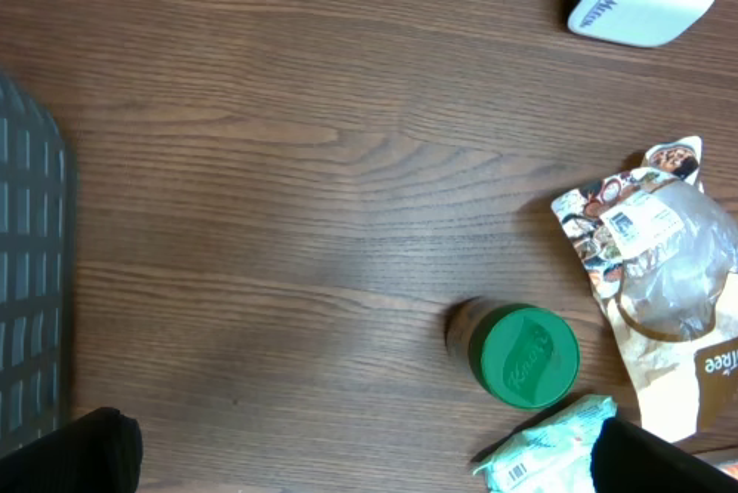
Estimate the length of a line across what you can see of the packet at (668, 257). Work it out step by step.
Actual size ≈ 18.6 cm
Edges: (632, 170), (728, 400)
Apparent size = √((728 − 632)² + (400 − 170)²) = 249 px
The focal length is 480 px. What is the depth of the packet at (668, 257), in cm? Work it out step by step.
Depth = focal length × actual size ÷ apparent size = 480 × 18.6 ÷ 249 = 35.9 cm
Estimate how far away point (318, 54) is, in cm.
37.0
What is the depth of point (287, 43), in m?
0.368
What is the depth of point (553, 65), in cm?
38.6
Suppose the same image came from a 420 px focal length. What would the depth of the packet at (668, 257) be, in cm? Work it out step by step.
Depth = focal length × actual size ÷ apparent size = 420 × 18.6 ÷ 249 = 31.4 cm
